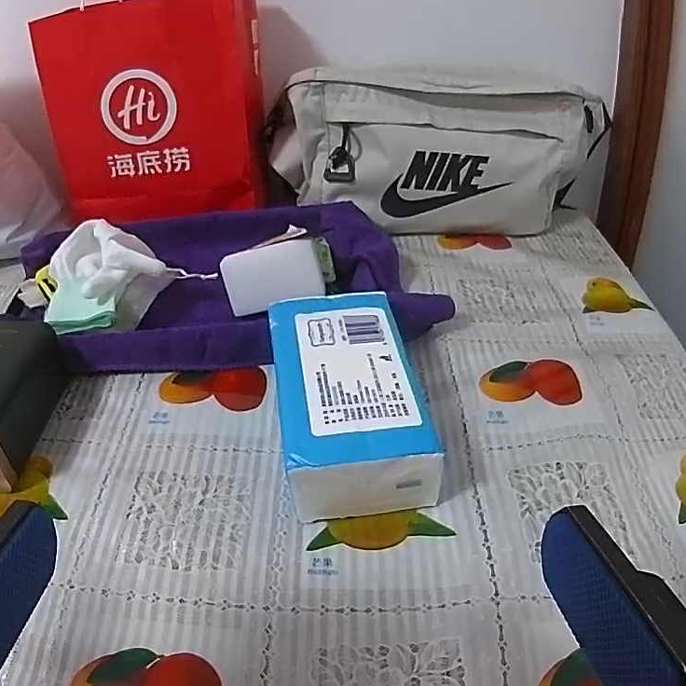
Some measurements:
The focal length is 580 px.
With the purple towel seen at <363, 249> as reference, camera depth of the blue tissue pack: closer.
Pushing the white sponge block seen at <269, 274> to the blue tissue pack moves it, in depth from the camera, closer
The answer for where the purple towel seen at <363, 249> is vertically in the image relative to the blue tissue pack is up.
Looking at the image, the white sponge block seen at <269, 274> is positioned relative to the blue tissue pack in this vertical direction: up.
